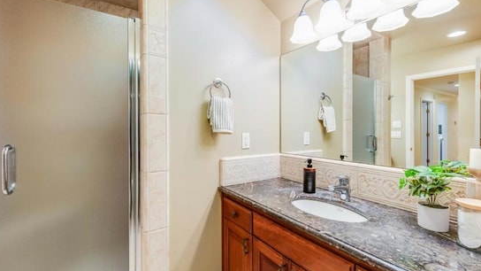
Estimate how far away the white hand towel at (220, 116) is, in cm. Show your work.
Edge pixels: (220, 96), (220, 133)
Actual span ~ 24.4 cm
Span in the image = 133 - 96 = 37 px
Focal length ~ 230 px
Depth = focal length * actual span / span in the image = 230 * 24.4 / 37 = 151.7 cm
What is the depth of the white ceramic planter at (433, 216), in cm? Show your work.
Edge pixels: (416, 216), (449, 216)
Actual span ~ 13.0 cm
Span in the image = 449 - 416 = 33 px
Depth = focal length * actual span / span in the image = 230 * 13.0 / 33 = 90.6 cm
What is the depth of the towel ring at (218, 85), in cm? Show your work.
Edge pixels: (209, 88), (230, 88)
Actual span ~ 14.8 cm
Span in the image = 230 - 209 = 21 px
Depth = focal length * actual span / span in the image = 230 * 14.8 / 21 = 162.1 cm
